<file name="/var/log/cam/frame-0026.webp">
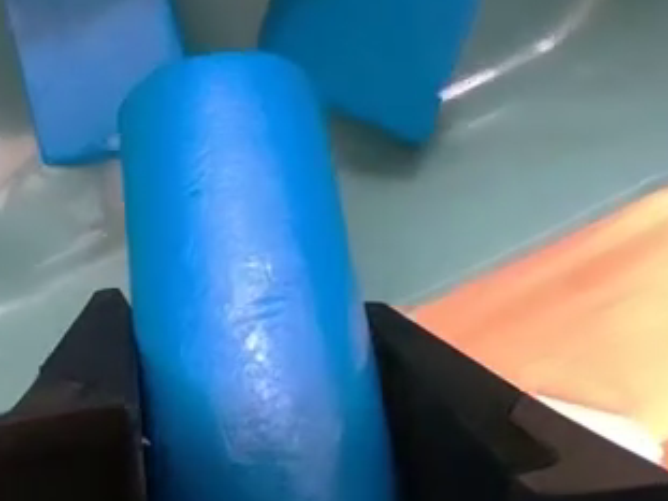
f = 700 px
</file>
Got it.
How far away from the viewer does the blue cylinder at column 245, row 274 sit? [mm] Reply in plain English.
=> I'd estimate 81 mm.
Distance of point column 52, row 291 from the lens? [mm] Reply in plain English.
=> Close to 156 mm.
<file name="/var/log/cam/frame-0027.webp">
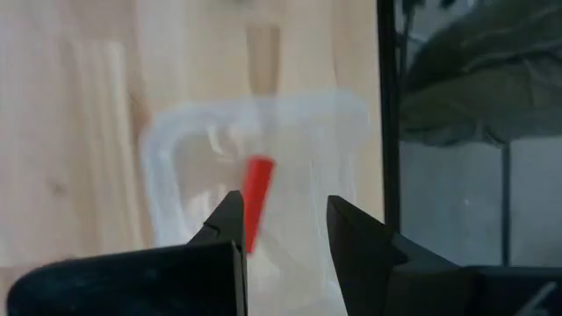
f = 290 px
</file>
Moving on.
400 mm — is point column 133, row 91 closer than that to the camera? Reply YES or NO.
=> YES
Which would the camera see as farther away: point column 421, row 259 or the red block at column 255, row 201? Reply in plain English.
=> That's the red block at column 255, row 201.
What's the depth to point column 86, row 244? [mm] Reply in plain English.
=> 211 mm, roughly.
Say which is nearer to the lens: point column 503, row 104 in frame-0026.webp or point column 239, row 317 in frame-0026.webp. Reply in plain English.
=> I'd say point column 239, row 317 in frame-0026.webp.
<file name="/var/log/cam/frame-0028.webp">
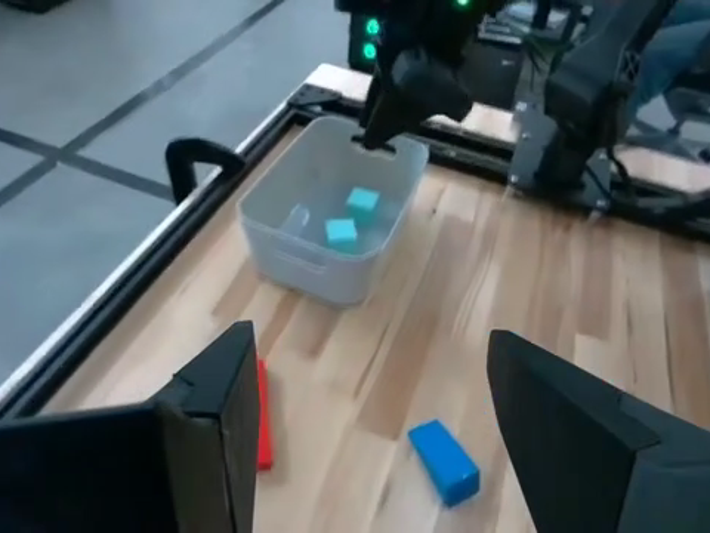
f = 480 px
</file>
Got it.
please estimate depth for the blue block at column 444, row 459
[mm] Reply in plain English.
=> Its depth is about 363 mm.
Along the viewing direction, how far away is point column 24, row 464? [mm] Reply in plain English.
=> Roughly 40 mm.
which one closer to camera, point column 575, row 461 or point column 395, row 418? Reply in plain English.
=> That's point column 575, row 461.
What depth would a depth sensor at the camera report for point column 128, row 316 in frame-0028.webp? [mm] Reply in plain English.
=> That's 453 mm.
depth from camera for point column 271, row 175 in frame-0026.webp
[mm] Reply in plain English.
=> I'd estimate 86 mm.
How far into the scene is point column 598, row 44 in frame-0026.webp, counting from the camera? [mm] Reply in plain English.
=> Estimated at 150 mm.
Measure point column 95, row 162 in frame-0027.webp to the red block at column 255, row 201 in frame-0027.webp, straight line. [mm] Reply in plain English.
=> Roughly 123 mm in a straight line.
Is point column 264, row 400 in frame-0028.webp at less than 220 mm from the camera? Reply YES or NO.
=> NO
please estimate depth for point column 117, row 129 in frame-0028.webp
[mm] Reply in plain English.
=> 2115 mm from the camera.
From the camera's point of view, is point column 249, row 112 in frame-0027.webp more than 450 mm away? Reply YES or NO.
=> NO
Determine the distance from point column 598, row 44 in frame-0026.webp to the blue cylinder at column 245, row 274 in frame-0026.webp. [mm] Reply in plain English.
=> The distance is about 105 mm.
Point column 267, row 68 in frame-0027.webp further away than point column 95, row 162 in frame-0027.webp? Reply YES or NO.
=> YES
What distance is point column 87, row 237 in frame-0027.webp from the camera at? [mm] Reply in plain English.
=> Point column 87, row 237 in frame-0027.webp sits about 210 mm away.
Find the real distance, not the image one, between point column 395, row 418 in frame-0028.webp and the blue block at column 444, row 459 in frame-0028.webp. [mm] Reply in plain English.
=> Straight line: 56 mm.
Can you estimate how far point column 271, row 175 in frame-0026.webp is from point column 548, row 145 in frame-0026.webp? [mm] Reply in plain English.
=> They're about 72 mm apart.
